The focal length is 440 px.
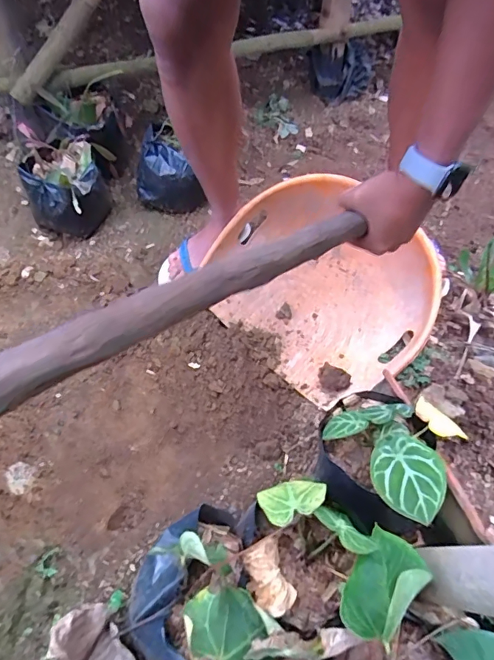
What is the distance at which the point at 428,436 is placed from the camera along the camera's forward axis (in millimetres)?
602

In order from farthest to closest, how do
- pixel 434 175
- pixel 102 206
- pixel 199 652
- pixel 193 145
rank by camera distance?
pixel 102 206
pixel 193 145
pixel 434 175
pixel 199 652

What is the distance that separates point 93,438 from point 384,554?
50.7cm

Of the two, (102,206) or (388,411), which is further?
(102,206)

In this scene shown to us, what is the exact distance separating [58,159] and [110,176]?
13.1cm

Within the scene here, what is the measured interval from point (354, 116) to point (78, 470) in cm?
113.0

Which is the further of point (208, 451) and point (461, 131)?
point (208, 451)

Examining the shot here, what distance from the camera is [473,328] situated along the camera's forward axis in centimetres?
81.9

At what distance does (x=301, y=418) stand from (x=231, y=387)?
0.13 meters

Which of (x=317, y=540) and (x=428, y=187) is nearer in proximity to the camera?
(x=428, y=187)

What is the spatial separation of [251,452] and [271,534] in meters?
0.21

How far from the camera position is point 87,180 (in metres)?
0.86

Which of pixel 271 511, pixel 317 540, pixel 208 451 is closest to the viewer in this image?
pixel 271 511

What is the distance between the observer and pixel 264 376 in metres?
0.80

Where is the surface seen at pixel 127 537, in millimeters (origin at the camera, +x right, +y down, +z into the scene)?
(-186, 324, 692)

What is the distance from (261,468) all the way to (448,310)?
0.50 m

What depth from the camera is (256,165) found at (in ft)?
3.69

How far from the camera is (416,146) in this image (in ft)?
1.55

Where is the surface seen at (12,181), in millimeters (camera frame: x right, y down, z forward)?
(-534, -339, 1010)

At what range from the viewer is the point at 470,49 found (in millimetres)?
395

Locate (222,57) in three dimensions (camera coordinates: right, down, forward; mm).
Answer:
(-31, -344, 560)

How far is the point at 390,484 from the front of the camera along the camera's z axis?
52.0cm

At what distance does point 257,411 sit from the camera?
75.1 centimetres
